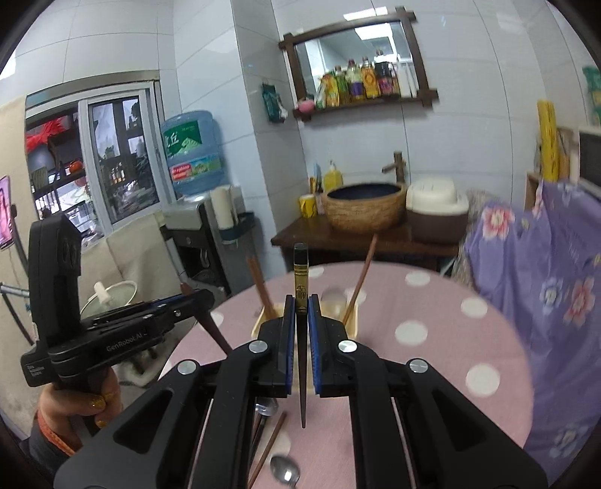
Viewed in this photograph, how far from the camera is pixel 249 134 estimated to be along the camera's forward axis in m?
0.93

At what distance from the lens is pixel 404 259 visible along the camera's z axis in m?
0.82

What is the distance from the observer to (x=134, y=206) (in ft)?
3.14

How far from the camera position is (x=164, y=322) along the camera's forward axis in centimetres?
12.9

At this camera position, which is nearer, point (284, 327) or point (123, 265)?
point (284, 327)

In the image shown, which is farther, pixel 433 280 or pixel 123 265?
pixel 123 265

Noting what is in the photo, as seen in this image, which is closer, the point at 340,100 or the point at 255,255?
the point at 340,100

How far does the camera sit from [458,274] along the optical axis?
0.68 m

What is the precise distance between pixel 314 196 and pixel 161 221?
0.82 metres

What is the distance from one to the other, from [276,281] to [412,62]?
3.850ft

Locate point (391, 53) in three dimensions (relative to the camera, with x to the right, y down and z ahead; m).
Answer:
(0.449, -0.940, 0.796)

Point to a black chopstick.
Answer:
(301, 361)

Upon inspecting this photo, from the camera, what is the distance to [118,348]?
0.09 metres

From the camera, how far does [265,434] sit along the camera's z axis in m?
0.27

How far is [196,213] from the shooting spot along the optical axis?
2.884 feet

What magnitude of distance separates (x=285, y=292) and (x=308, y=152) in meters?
0.91

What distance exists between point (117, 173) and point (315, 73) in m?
1.20

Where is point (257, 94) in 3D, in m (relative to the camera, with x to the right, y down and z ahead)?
(-0.200, -0.685, 0.902)
